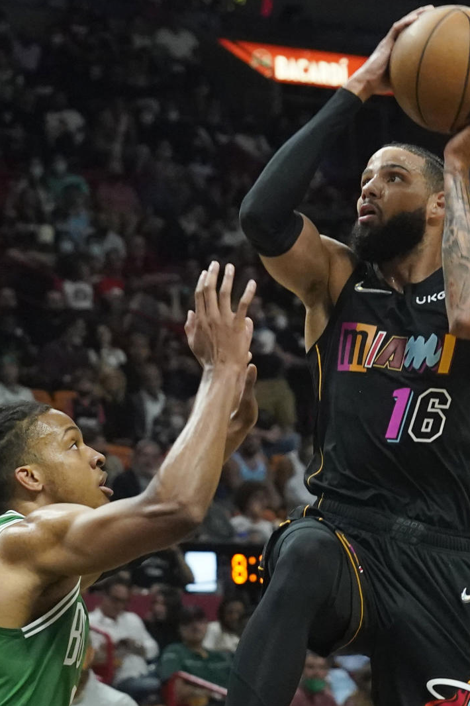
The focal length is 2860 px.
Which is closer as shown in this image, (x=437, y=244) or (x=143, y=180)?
(x=437, y=244)

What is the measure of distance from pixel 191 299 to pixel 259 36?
8810 millimetres

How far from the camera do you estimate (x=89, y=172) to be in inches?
1203

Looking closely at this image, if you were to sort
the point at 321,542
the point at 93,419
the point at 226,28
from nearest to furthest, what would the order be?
the point at 321,542 → the point at 93,419 → the point at 226,28

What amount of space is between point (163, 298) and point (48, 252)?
160cm

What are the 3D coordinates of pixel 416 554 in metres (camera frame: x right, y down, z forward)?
(0.51, 0.56, 7.99)

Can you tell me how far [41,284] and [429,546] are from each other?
58.9 ft

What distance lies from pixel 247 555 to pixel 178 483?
29.8 ft

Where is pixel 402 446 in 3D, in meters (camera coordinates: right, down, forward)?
(0.47, 0.26, 8.06)

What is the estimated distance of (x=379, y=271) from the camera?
28.9ft

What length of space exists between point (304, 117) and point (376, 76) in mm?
30648

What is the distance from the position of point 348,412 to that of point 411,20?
1155 millimetres

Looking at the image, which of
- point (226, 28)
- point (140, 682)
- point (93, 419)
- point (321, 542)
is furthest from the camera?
point (226, 28)

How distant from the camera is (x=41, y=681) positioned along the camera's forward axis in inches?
269

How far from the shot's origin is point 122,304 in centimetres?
2522

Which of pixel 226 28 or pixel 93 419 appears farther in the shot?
pixel 226 28

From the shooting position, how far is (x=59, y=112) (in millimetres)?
31289

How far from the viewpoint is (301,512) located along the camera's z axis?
842 cm

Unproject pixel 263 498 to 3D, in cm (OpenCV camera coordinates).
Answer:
(20, 104, 2052)

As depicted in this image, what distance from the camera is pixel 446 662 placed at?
7.83 metres

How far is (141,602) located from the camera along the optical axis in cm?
1758

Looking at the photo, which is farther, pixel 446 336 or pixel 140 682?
pixel 140 682

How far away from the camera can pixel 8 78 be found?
31.3 m
